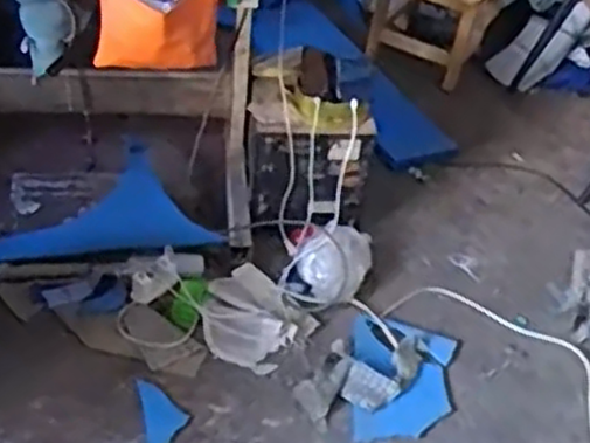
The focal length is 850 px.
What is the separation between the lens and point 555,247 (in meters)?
2.187

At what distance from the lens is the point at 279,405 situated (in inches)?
68.51

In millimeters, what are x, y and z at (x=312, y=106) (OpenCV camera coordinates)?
(36, -252, 1878)

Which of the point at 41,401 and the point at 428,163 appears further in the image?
the point at 428,163

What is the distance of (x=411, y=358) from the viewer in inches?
72.60

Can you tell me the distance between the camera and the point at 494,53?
2816mm

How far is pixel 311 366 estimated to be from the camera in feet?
5.908

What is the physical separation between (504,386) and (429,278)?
0.977 feet

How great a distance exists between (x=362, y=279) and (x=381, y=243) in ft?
1.059

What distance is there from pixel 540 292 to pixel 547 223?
0.249 metres

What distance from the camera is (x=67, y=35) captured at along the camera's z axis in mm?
1562

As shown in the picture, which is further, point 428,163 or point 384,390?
point 428,163

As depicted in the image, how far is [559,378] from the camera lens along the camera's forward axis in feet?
6.227

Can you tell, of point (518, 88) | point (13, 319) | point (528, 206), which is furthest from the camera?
point (518, 88)

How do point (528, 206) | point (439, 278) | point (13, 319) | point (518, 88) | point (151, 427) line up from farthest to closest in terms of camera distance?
1. point (518, 88)
2. point (528, 206)
3. point (439, 278)
4. point (13, 319)
5. point (151, 427)

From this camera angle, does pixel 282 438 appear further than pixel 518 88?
No

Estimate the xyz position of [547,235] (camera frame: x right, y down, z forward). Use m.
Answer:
(0.619, 0.032, 2.217)

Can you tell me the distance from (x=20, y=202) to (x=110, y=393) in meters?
0.603

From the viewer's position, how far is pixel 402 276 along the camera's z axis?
6.680ft

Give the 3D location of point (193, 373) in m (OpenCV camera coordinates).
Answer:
(-0.214, 0.316, 1.785)

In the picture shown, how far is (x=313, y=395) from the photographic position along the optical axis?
1.754 metres

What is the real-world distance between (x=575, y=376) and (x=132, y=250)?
98.6cm

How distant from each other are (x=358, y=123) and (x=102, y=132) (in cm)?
73.5
